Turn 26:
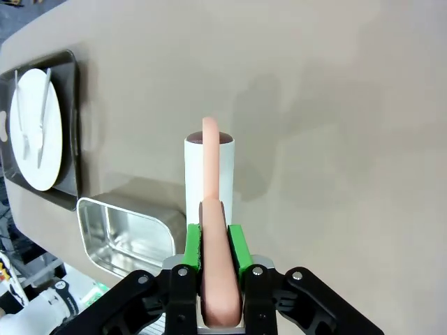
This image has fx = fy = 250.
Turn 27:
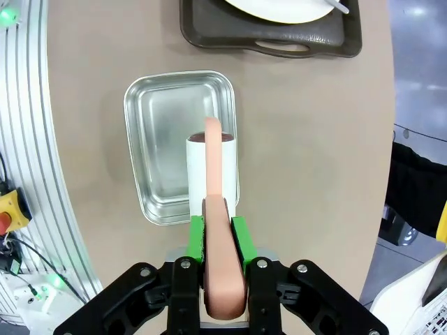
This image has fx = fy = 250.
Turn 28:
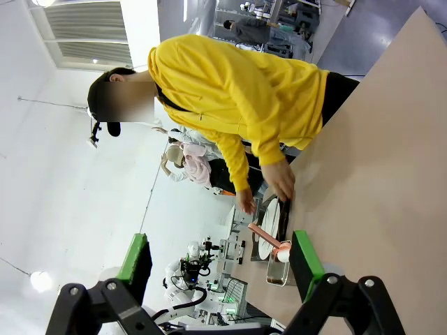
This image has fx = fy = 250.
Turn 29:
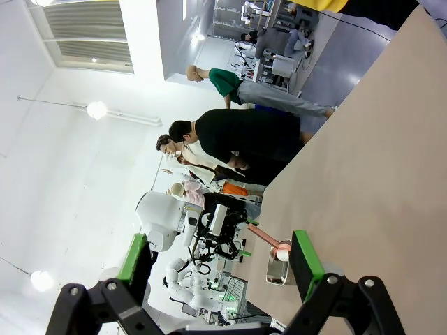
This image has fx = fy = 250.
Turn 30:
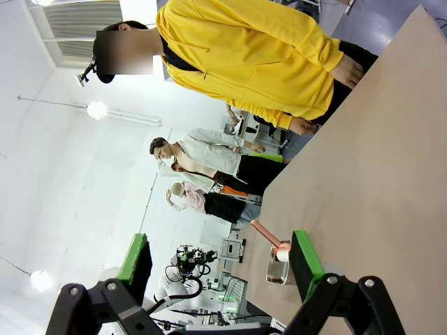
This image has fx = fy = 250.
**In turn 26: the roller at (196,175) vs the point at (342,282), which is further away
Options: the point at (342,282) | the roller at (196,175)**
the point at (342,282)

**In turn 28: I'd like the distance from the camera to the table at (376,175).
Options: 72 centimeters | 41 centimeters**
41 centimeters

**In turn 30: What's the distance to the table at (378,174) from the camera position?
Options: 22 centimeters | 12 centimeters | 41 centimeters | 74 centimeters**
41 centimeters

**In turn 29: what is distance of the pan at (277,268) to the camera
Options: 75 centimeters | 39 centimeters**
75 centimeters

